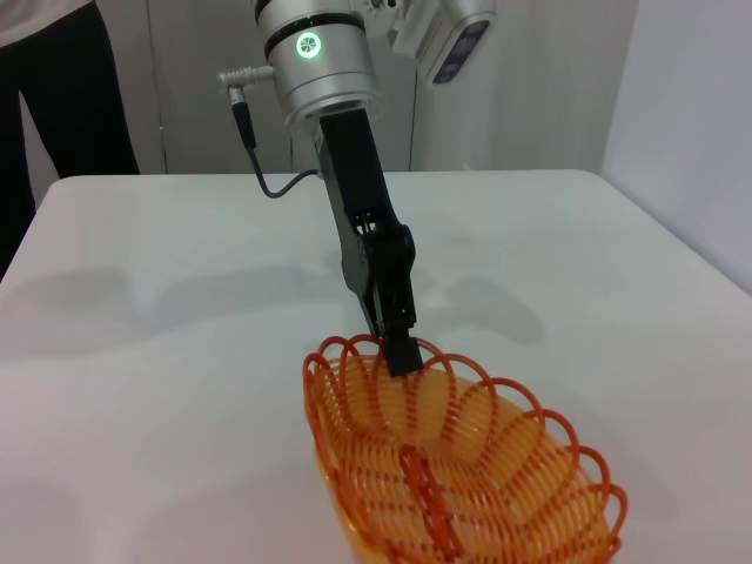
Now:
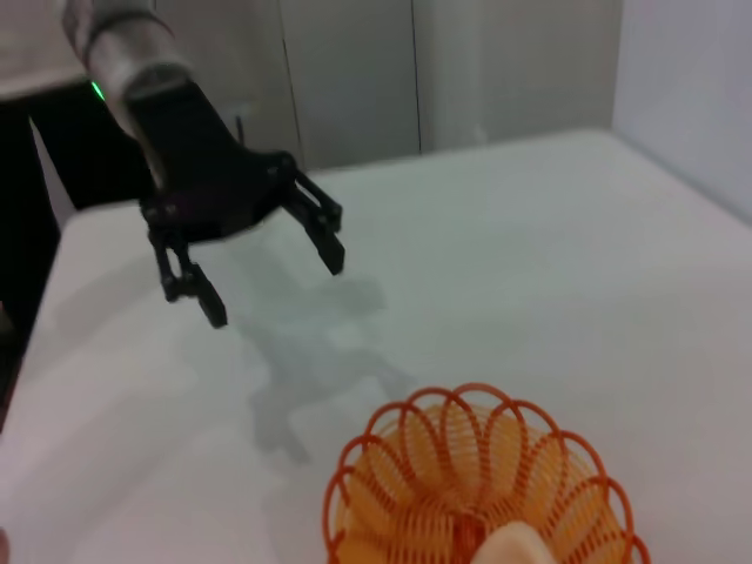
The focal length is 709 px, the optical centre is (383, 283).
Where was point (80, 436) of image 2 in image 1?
[26, 388]
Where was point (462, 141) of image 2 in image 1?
[447, 165]
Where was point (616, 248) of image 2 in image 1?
[584, 277]
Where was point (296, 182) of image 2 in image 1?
moved
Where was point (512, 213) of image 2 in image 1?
[489, 232]
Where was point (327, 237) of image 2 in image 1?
moved
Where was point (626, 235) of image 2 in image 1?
[596, 267]
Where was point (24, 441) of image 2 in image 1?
out of view
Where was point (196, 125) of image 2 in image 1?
moved
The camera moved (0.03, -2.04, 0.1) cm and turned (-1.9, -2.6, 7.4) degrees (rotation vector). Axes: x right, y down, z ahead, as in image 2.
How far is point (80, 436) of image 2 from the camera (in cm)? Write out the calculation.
In image 1: (26, 388)
Lens distortion: small
Corrected for the turn = (26, 388) rotated by (1.9, 2.6, -7.4) degrees = (82, 404)
Shift in y = 404 - 436 = -32 px
Pixels from centre = 404 - 283 = 121 px
Depth = (focal length · move down - pixels from centre · move ahead) / shift = (709 · (-2.04) - 121 · 0.1) / (-32) = (-1446.36 - 12.1) / (-32) = -1458.46 / (-32) = 45.6 cm
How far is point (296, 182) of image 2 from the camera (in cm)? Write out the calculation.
In image 1: it moved, so can't triangulate
Estimated depth ≈ 37.6 cm
